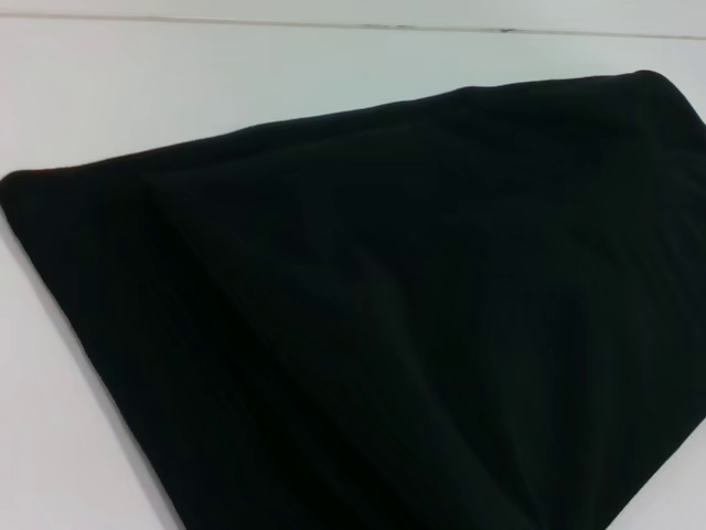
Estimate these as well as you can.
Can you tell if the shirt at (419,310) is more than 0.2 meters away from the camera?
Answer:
Yes.
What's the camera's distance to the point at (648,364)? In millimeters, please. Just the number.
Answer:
324
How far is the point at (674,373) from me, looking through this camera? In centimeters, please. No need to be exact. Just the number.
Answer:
33
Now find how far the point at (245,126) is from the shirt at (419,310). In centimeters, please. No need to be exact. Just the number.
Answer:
12
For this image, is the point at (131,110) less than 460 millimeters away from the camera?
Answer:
Yes.
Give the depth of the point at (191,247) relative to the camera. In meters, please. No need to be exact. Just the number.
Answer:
0.25
